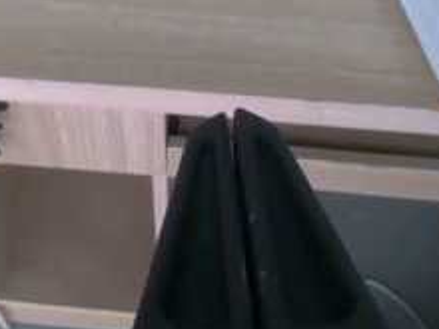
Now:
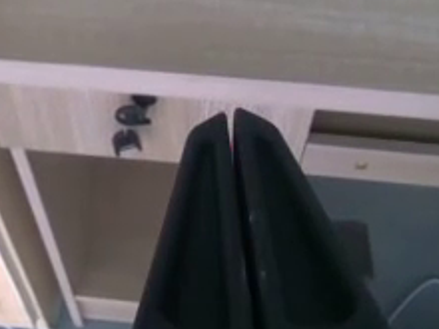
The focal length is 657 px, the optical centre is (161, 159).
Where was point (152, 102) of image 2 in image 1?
[3, 107]
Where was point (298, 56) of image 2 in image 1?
[137, 60]
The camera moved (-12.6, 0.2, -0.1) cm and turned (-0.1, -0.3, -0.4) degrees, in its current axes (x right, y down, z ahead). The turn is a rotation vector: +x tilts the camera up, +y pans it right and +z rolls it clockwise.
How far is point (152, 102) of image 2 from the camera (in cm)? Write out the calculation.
Same point in image 1: (3, 107)
Lens distortion: small
Corrected for the turn = (3, 107) rotated by (0.1, 0.3, 0.4) degrees = (7, 105)
Disparity in x = 7 − 152 = -145 px
Pixels from centre = 7 − 161 = -154 px
Depth = (focal length × move right − pixels from centre × move ahead) / disparity = (657 × (-12.6) − (-154) × (-0.1)) / (-145) = (-8278.2 − 15.4) / (-145) = -8293.6 / (-145) = 57.2 cm
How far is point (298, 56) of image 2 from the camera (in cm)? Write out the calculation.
Same point in image 1: (137, 60)
Lens distortion: small
Corrected for the turn = (137, 60) rotated by (0.1, 0.3, 0.4) degrees = (141, 59)
Disparity in x = 141 − 298 = -157 px
Pixels from centre = 141 − 161 = -20 px
Depth = (focal length × move right − pixels from centre × move ahead) / disparity = (657 × (-12.6) − (-20) × (-0.1)) / (-157) = (-8278.2 − 2) / (-157) = -8280.2 / (-157) = 52.7 cm
